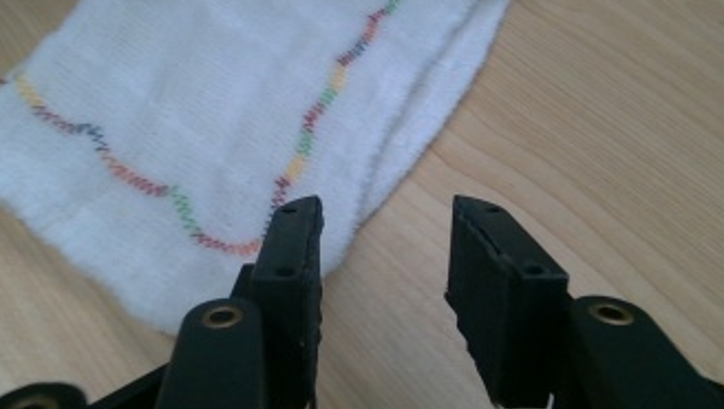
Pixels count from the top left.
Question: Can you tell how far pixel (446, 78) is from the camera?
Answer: The depth is 19.8 cm.

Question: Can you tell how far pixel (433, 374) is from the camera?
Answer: The depth is 14.1 cm.

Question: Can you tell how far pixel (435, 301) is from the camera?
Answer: The depth is 15.2 cm.

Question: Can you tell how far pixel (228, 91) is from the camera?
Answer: The depth is 17.0 cm.

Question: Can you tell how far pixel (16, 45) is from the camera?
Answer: The depth is 17.4 cm.

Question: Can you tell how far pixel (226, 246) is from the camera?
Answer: The depth is 14.7 cm.

